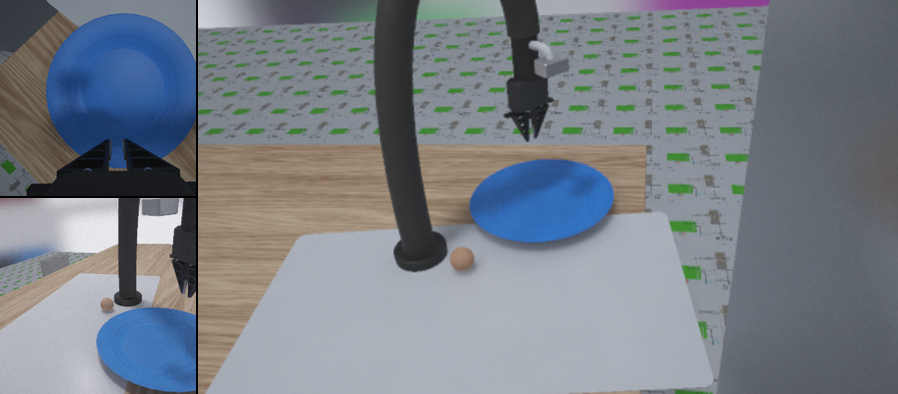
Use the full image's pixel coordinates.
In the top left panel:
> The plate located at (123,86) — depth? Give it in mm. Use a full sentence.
The range from the camera to the plate located at (123,86) is 256 millimetres.
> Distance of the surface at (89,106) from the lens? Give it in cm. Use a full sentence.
The range from the camera to the surface at (89,106) is 26.8 centimetres.
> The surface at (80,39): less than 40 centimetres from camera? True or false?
True
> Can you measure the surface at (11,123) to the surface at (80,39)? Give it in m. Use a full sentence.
Measured point to point, the surface at (11,123) and the surface at (80,39) are 0.203 metres apart.
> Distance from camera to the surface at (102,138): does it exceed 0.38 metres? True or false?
False
